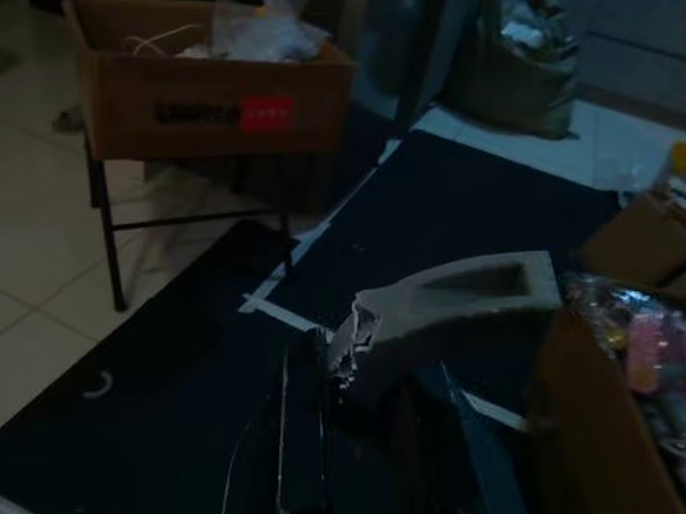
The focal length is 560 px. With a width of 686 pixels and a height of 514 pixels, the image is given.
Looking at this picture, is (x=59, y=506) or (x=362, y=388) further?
(x=59, y=506)

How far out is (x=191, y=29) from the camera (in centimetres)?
107.5

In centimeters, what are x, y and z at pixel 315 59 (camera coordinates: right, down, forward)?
(-5.2, -36.7, 104.4)

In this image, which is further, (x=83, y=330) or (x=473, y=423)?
(x=83, y=330)

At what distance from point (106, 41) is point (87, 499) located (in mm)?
798

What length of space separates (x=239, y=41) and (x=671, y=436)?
89.4 cm

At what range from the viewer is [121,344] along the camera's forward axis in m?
1.07

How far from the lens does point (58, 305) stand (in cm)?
112.4

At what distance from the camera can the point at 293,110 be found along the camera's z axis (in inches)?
38.07

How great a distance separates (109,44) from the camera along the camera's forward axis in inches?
40.50

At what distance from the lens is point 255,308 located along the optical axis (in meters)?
1.22

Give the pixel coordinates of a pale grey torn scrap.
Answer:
[462,298]

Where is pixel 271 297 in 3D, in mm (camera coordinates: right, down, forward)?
(-162, 91, 1255)

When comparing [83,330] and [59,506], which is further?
[83,330]

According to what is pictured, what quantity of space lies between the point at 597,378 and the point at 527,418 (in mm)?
283

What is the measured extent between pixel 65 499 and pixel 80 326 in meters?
0.37

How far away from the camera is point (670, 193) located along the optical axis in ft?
4.36

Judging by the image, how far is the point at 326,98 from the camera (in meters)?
0.98
